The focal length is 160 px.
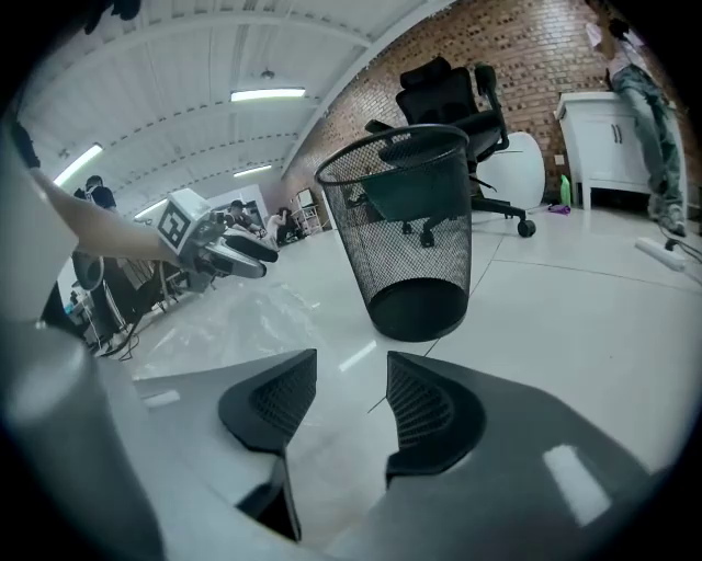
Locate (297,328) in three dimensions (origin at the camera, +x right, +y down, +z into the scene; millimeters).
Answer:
(-123, 122, 368)

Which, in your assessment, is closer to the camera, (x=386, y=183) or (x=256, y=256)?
(x=386, y=183)

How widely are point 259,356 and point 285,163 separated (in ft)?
20.24

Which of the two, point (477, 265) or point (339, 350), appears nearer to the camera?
point (339, 350)

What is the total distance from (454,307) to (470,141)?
0.59 meters

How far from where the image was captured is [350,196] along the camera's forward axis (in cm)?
18.7

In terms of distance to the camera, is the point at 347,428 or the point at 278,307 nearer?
the point at 347,428

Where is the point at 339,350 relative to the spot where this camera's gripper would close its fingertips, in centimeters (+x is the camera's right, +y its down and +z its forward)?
(-1.2, 7.4, 16.2)

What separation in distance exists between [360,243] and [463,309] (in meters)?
0.19

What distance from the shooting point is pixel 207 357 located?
336mm

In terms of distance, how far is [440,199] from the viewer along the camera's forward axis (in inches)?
6.45

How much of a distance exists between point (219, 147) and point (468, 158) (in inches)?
193.00

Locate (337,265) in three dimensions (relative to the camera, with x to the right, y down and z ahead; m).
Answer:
(-0.062, -0.048, 0.773)

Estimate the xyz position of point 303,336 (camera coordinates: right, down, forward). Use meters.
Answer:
(-0.099, 0.129, 0.331)

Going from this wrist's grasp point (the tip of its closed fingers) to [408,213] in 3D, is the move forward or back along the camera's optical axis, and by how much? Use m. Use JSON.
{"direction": "forward", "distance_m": 0.067}

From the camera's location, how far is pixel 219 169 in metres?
3.56

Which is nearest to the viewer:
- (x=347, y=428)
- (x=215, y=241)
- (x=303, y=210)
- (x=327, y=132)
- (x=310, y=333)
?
(x=347, y=428)

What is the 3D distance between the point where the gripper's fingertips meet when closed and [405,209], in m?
0.16

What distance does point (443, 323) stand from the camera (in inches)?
8.63

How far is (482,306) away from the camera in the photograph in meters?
0.25

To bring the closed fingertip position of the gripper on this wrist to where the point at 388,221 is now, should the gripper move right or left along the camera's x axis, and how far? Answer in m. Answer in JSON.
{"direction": "right", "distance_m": 0.052}

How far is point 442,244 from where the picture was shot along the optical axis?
0.19 meters

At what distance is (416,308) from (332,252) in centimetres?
94.5

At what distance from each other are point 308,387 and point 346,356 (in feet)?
0.58

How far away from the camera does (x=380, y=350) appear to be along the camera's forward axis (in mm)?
242

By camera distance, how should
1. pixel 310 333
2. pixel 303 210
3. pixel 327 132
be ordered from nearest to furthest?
pixel 310 333 → pixel 327 132 → pixel 303 210

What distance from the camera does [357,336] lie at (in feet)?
0.94
